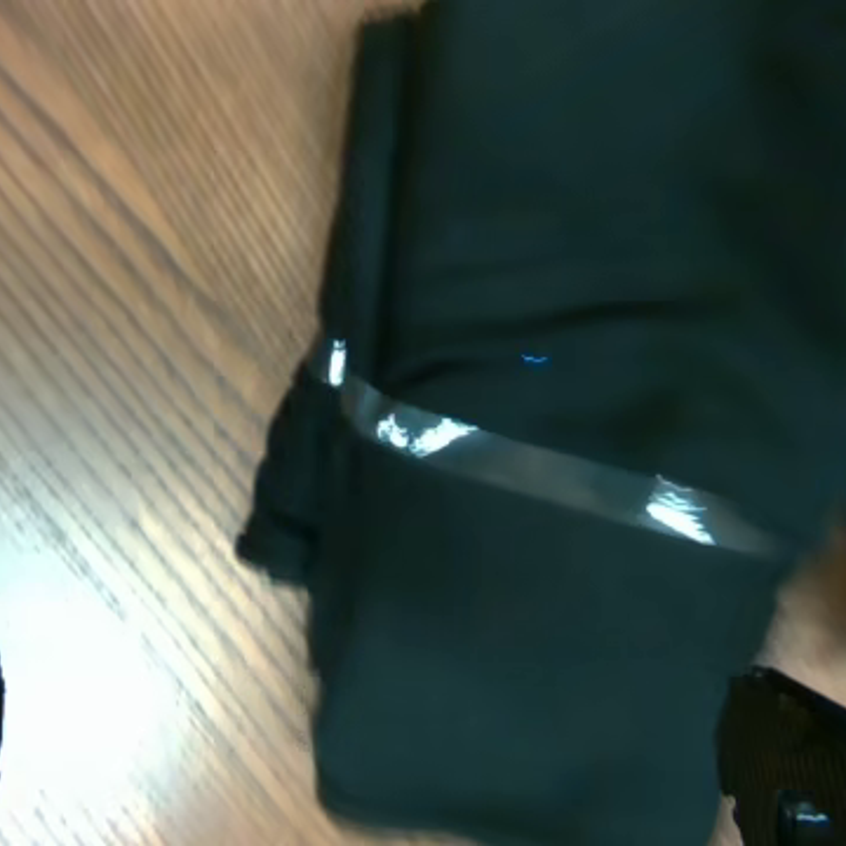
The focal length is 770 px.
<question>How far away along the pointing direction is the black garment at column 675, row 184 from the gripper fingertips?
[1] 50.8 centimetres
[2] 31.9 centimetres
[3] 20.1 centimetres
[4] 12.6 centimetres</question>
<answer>[4] 12.6 centimetres</answer>
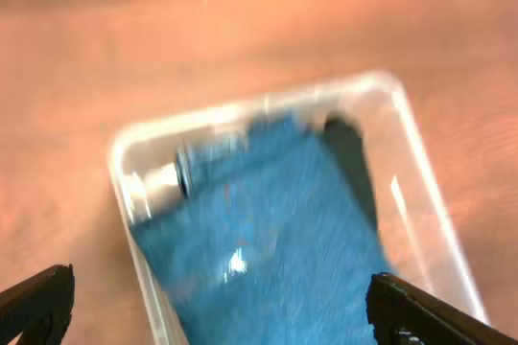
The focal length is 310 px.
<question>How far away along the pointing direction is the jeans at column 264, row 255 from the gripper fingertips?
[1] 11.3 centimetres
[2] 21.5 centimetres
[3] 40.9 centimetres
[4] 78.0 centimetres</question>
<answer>[1] 11.3 centimetres</answer>
